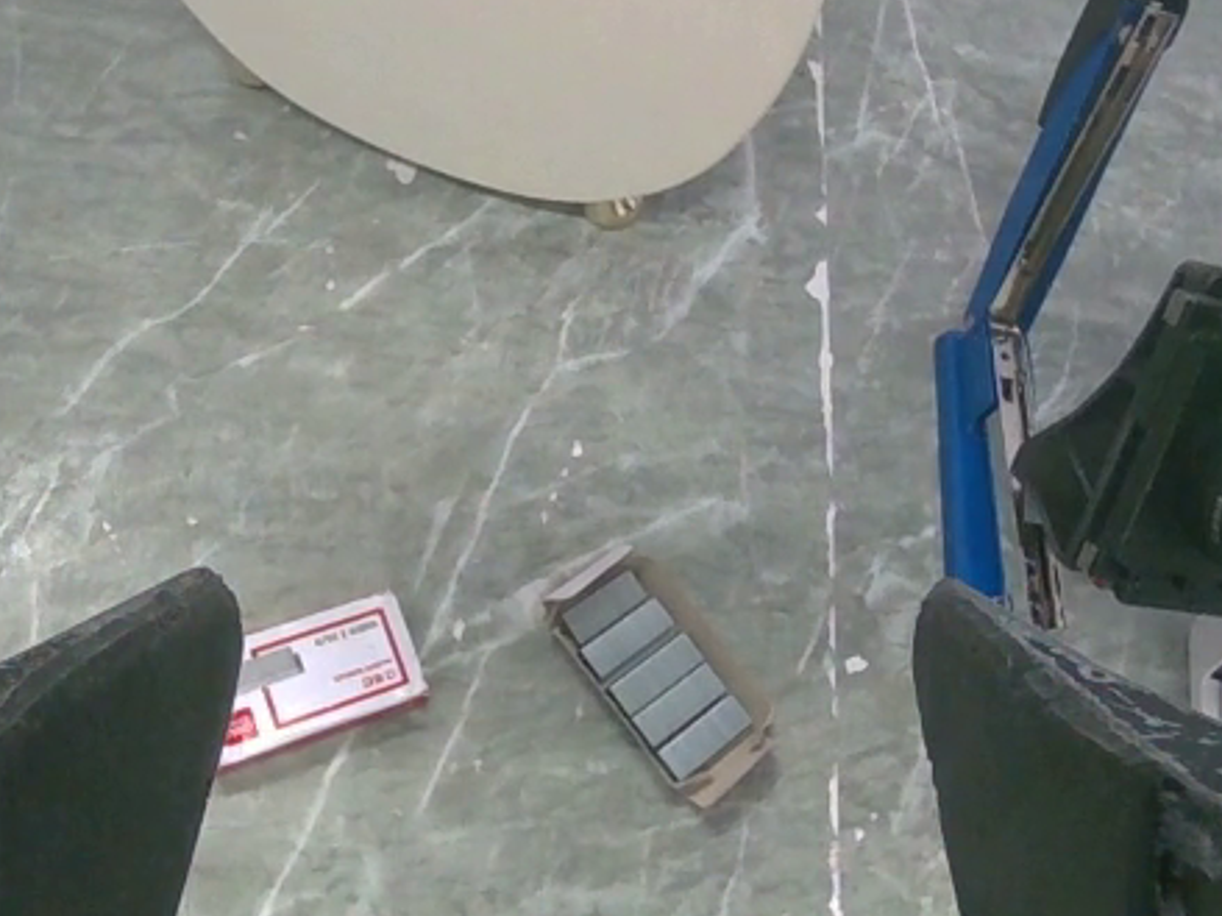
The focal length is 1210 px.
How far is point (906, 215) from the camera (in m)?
0.537
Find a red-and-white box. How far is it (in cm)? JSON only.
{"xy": [332, 675], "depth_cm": 37.6}
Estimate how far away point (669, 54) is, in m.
0.377
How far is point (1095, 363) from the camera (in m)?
0.530
